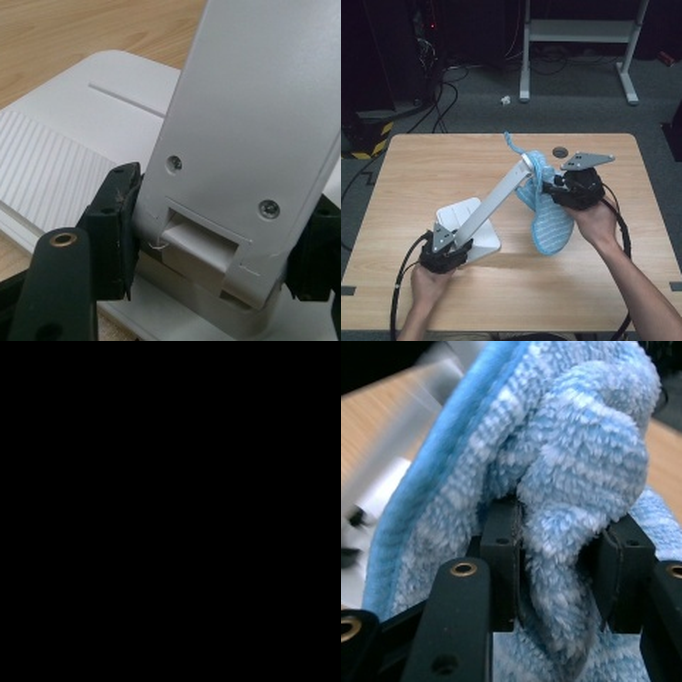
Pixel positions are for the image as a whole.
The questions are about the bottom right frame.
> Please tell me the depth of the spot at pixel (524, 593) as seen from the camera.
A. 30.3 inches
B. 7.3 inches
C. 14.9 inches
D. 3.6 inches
D
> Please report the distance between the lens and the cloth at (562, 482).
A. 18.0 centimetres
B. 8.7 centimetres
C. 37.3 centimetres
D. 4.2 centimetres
B
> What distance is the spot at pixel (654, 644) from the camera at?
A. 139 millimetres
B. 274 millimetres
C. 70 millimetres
C
